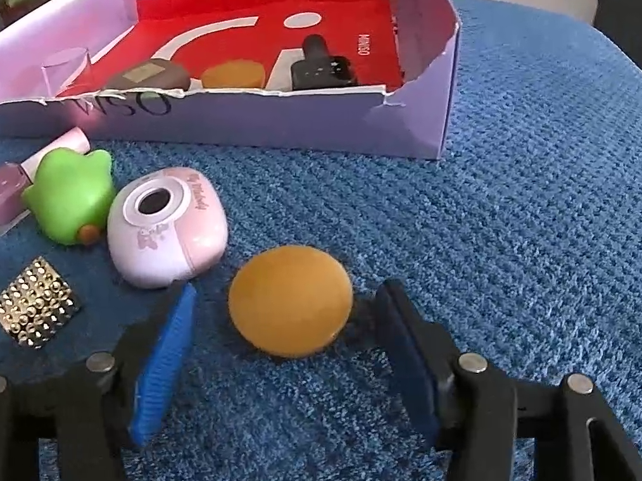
(1) With the least rotation, the arm should get the green toy at pixel <70, 196> off the edge of the image. Should the camera yaw right or left?
Solution: Right.
(2) Sorting detections by x ascending, would the green toy at pixel <70, 196> come after or before an object sitting exactly at the image centre?
Solution: Before.
(3) Scanning the photo from top to bottom, which of the orange disc at pixel <292, 296> or the green toy at pixel <70, 196> would you reach first?
Solution: The green toy.
(4) Turning the camera which way, left or right, would succeed in moving the blue cloth at pixel <577, 230> toward the centre of the frame?
Solution: Right.
